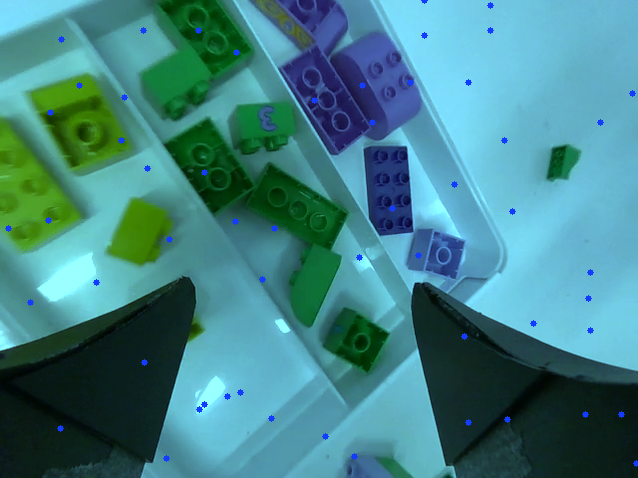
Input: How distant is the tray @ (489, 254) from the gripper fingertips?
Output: 20.0 cm.
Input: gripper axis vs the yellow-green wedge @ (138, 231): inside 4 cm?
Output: No.
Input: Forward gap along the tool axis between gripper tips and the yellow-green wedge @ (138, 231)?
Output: 4.7 cm.
